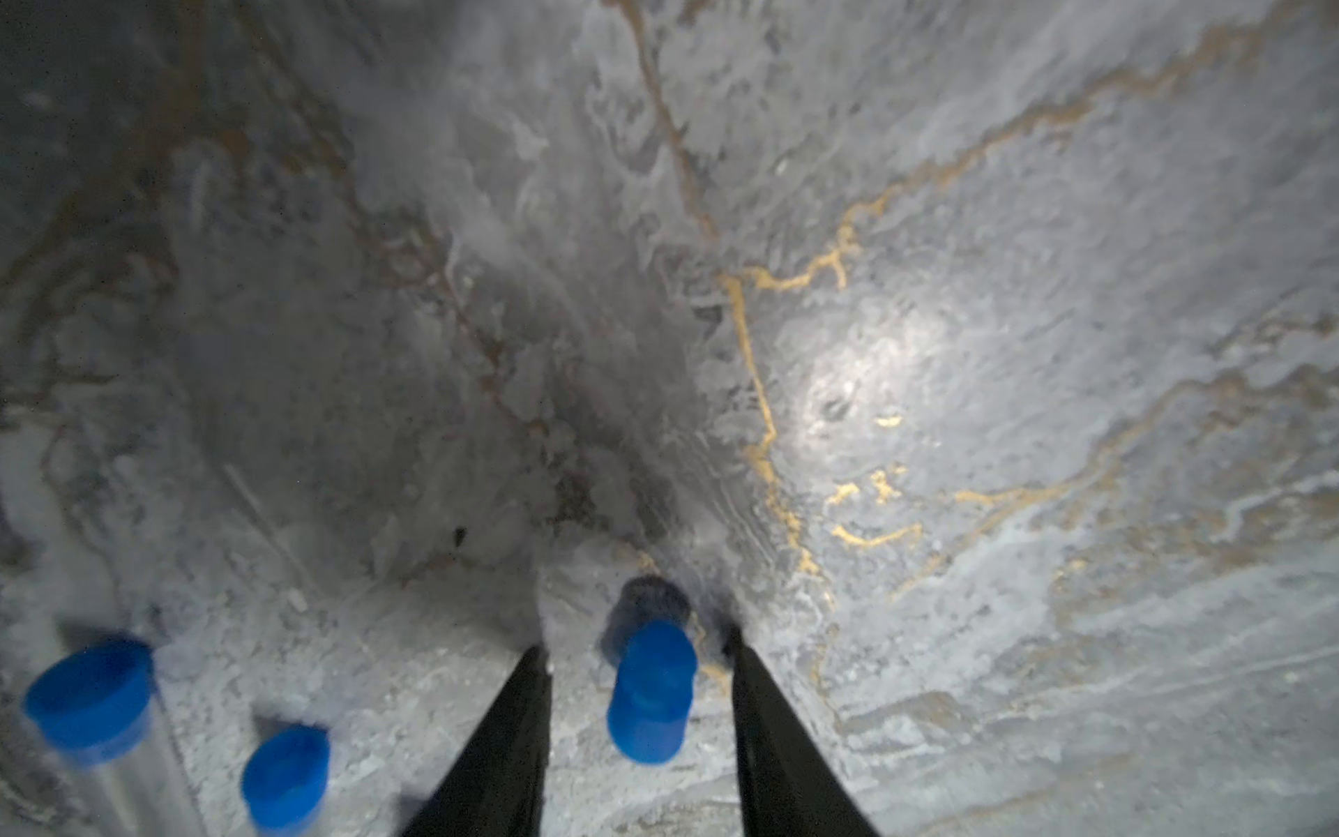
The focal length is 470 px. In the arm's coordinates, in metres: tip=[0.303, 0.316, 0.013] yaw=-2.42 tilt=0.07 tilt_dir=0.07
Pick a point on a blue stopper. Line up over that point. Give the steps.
Blue stopper: at (653, 690)
Spot straight below the gripper: (652, 677)
Offset right in the image ~ 0.001 m
Offset up in the image ~ 0.007 m, ignoring height (the point only appears below the landing spot because of the viewpoint)
Image right, in the arm's axes = (cos(yaw), sin(yaw)) = (cos(-2.42), sin(-2.42)) = (-0.751, -0.661)
Image up, in the arm's axes = (-sin(yaw), cos(yaw)) = (0.661, -0.751)
Move = offset right * image right + offset up * image up = 0.001 * (-0.751, -0.661) + 0.007 * (0.661, -0.751) = (0.004, -0.006) m
Target = tip + move = (0.303, 0.316) + (0.004, -0.006) = (0.307, 0.310) m
Length of the move = sqrt(0.004**2 + (-0.006)**2) = 0.007 m
Already lined up (within 0.02 m)? 0.007 < 0.02, so yes
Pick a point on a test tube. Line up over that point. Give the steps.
Test tube: at (91, 702)
Spot straight below the gripper: (652, 677)
Offset right in the image ~ -0.116 m
Offset up in the image ~ -0.007 m
Image right, in the arm's axes = (cos(yaw), sin(yaw)) = (cos(-2.42), sin(-2.42)) = (-0.751, -0.661)
Image up, in the arm's axes = (-sin(yaw), cos(yaw)) = (0.661, -0.751)
Move = offset right * image right + offset up * image up = -0.116 * (-0.751, -0.661) + (-0.007) * (0.661, -0.751) = (0.082, 0.082) m
Target = tip + move = (0.303, 0.316) + (0.082, 0.082) = (0.385, 0.398) m
Length of the move = sqrt(0.082**2 + 0.082**2) = 0.116 m
Already lined up (within 0.02 m)? 0.116 >= 0.02, so no
